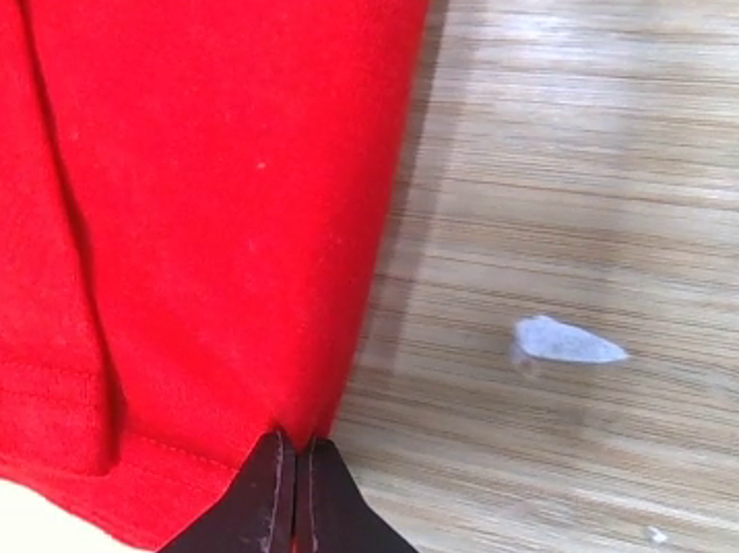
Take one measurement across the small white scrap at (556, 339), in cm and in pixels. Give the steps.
Physical size ≈ 1.4 cm
Endpoints: (512, 339), (607, 339)
Apparent size = 607 - 512 = 95 px
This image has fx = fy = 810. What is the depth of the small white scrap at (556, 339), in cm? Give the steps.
Distance = focal length · physical size / apparent size = 810 · 1.4 / 95 = 11.9 cm
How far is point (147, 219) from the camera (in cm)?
14.6
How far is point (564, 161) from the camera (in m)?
0.117
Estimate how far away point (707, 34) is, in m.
0.104
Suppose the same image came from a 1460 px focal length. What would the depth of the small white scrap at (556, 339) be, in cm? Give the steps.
Distance = focal length · physical size / apparent size = 1460 · 1.4 / 95 = 21.5 cm
